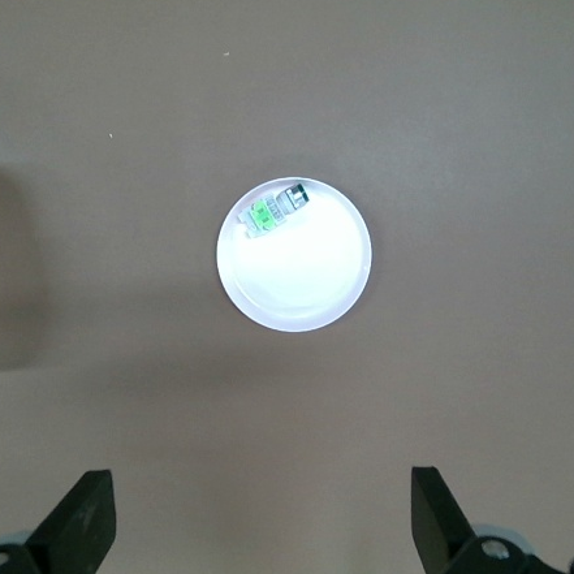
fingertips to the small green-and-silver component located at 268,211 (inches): 17.6
